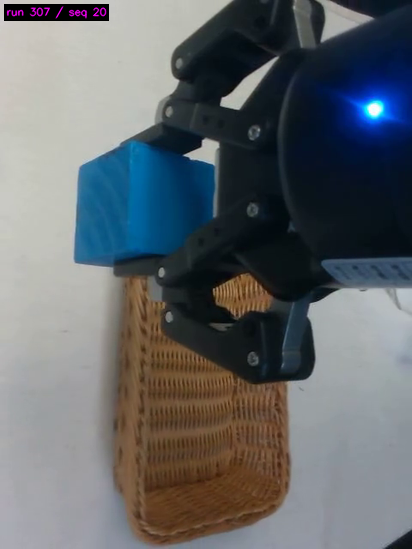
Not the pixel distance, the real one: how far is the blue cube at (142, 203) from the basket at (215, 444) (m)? 0.377 meters
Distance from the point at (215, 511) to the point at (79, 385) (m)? 0.161 meters
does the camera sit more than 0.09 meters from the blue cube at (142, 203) yes
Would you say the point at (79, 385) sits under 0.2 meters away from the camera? no
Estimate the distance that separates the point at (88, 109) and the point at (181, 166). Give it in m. 0.321 meters
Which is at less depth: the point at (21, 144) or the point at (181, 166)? the point at (181, 166)
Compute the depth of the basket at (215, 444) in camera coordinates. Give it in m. 0.518 meters
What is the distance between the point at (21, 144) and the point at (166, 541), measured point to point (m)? 0.342 meters
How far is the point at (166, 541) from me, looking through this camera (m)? 0.406 meters
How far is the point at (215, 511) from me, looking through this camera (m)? 0.455 meters
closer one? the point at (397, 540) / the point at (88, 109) the point at (88, 109)
